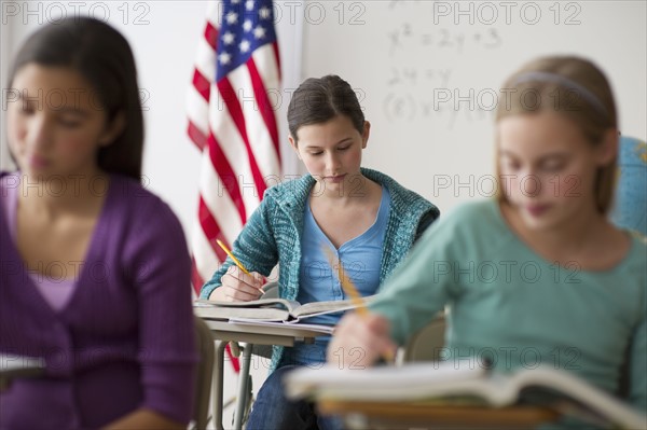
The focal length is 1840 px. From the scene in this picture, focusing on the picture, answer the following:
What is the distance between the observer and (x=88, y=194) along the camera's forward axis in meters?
2.86

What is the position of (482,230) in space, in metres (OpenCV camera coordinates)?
(0.25, 0.02, 2.95)

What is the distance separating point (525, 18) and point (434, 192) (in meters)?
0.87

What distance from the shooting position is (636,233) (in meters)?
3.34

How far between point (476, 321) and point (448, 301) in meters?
0.07

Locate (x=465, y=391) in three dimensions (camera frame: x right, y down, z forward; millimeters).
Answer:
(165, 206, 2152)

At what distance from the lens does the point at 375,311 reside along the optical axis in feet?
8.98

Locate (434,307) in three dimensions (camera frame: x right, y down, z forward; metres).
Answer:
(0.17, 0.14, 2.84)

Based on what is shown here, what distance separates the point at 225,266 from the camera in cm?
549

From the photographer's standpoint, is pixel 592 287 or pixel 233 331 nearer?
pixel 592 287

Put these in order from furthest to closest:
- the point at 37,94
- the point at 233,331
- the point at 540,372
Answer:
1. the point at 233,331
2. the point at 37,94
3. the point at 540,372

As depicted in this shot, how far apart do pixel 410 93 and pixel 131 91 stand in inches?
211

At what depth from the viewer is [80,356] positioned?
8.79 ft

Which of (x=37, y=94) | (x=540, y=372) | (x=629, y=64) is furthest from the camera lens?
(x=629, y=64)

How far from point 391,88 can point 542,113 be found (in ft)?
18.1

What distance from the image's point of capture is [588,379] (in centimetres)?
285

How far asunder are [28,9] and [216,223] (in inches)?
57.5

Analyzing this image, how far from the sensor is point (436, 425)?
2178 millimetres

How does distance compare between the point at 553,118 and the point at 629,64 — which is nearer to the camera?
the point at 553,118

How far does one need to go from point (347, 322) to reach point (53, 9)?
636 centimetres

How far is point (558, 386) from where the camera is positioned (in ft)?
7.20

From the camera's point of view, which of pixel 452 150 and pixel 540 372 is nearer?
pixel 540 372

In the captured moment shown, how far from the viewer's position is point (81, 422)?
2656 mm
